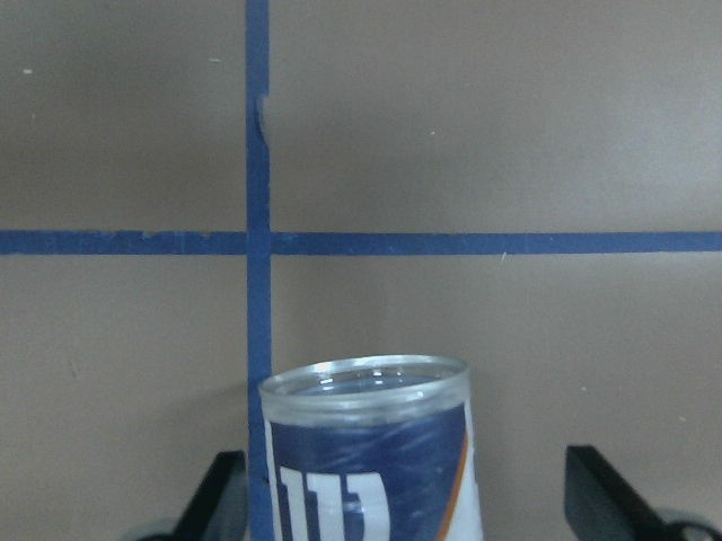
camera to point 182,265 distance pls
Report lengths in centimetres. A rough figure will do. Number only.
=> 22
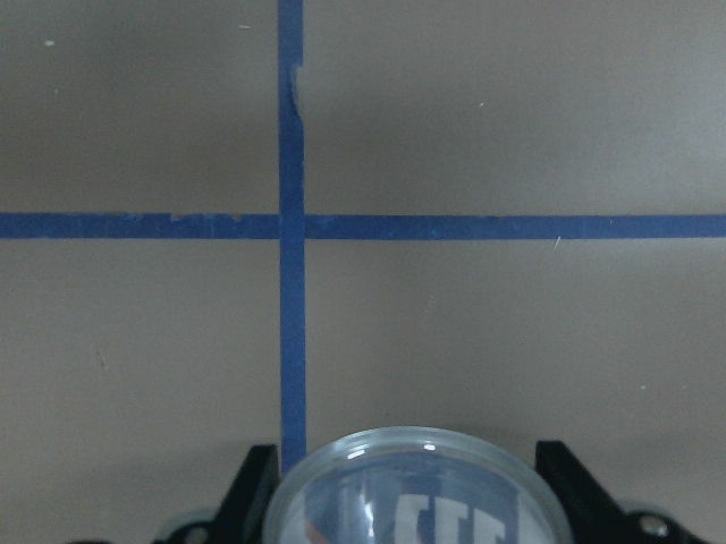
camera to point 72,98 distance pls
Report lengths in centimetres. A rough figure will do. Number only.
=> 20
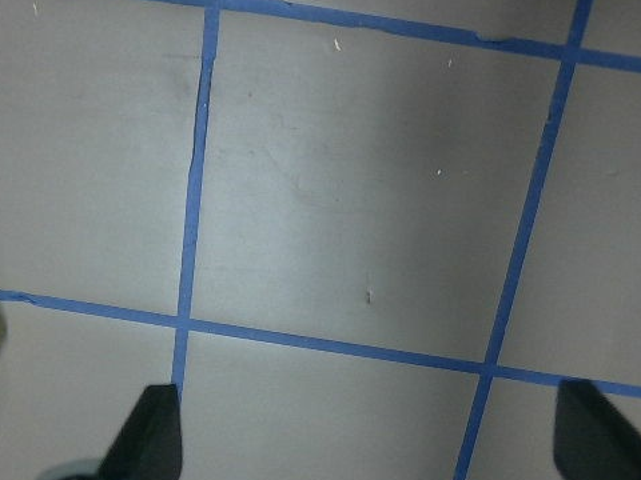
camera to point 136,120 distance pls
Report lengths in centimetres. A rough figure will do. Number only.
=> 44
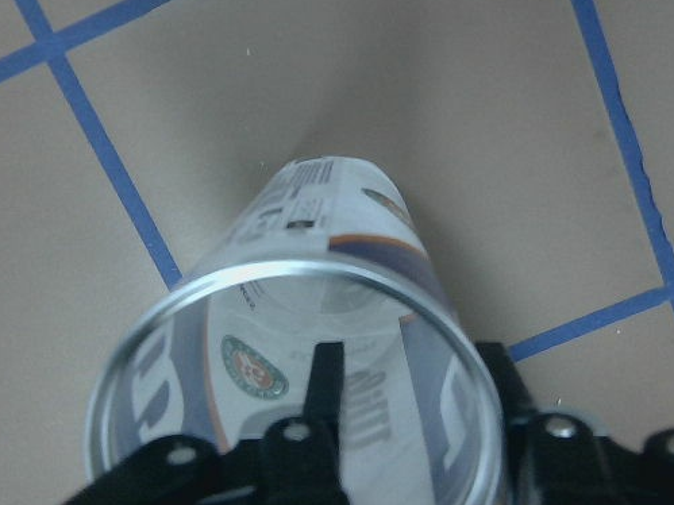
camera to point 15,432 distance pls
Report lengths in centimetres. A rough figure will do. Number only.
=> 35
